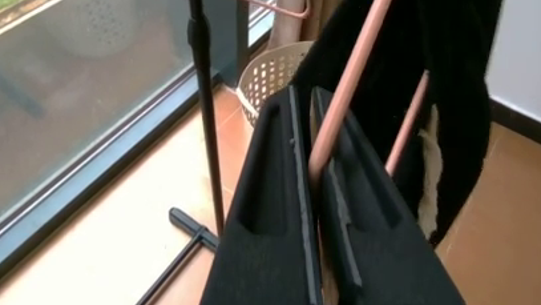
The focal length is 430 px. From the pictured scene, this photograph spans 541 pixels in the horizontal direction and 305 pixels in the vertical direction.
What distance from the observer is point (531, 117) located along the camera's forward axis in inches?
58.38

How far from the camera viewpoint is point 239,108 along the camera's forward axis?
5.145 ft

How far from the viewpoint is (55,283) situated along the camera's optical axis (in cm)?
117.5

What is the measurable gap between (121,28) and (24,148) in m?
0.42

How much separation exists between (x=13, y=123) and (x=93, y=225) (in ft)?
1.21

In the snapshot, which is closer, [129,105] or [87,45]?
[87,45]

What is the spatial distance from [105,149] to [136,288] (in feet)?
1.49

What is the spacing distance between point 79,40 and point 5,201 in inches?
19.47

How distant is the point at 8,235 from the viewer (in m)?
1.20

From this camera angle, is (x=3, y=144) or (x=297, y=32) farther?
(x=297, y=32)

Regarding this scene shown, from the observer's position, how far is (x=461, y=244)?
1.32 m

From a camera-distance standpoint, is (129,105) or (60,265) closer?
(60,265)

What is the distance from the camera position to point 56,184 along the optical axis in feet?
4.25

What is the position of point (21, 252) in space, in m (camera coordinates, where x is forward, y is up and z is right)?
(1.190, -0.270, -0.673)

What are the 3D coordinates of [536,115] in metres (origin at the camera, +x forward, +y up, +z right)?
(1.476, 0.130, 0.925)

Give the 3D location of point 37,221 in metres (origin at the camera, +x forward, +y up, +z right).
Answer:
(1.221, -0.192, -0.648)

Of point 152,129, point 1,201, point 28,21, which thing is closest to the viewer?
point 28,21

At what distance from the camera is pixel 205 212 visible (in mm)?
1318

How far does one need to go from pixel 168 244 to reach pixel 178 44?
0.67 meters

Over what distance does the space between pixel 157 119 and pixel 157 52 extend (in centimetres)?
22.2

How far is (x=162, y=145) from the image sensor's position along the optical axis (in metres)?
1.46

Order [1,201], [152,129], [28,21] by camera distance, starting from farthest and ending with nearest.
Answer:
[152,129], [1,201], [28,21]

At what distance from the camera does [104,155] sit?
1.37m
